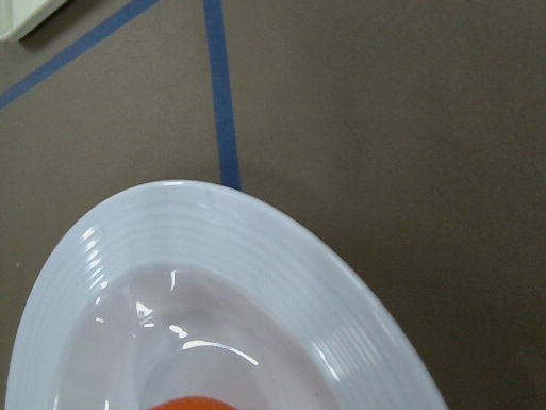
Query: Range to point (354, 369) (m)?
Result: 0.133 meters
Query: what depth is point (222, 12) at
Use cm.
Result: 21.2 centimeters
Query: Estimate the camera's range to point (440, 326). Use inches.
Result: 5.9 inches
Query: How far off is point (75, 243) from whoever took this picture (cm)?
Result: 20.6 centimeters
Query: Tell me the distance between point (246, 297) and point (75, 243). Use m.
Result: 0.090 meters
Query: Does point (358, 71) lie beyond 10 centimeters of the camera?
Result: yes
